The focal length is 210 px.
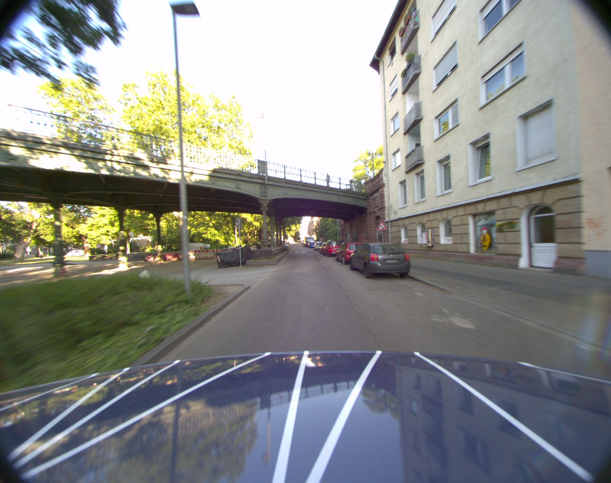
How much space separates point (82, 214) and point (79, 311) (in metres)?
63.9

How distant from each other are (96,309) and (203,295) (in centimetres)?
214

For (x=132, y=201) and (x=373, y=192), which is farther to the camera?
(x=373, y=192)

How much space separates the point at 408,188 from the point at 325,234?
41393 mm

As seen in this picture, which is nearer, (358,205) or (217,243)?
(358,205)

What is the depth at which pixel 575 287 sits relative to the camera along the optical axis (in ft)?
19.7

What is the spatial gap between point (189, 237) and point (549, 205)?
31748 millimetres

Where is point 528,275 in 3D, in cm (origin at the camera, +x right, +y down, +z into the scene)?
(797, 114, 772)

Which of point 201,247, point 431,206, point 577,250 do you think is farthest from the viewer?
point 201,247

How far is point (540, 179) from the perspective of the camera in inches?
291

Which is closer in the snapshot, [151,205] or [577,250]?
[577,250]

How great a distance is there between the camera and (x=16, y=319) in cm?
302

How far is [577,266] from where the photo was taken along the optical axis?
652cm

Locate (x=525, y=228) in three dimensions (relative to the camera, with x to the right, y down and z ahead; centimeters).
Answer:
(820, -58, 805)

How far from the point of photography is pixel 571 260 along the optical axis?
665 centimetres

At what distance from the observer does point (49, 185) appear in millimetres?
11755

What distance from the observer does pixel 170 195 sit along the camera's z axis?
1519 cm

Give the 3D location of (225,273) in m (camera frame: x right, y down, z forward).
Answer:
(-4.72, 1.70, 12.48)

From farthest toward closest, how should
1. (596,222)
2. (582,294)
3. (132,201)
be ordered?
(132,201) → (596,222) → (582,294)

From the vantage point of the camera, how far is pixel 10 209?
110 ft

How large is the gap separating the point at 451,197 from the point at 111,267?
2576 cm

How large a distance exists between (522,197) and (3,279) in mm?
25969

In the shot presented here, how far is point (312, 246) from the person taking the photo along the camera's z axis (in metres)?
46.4
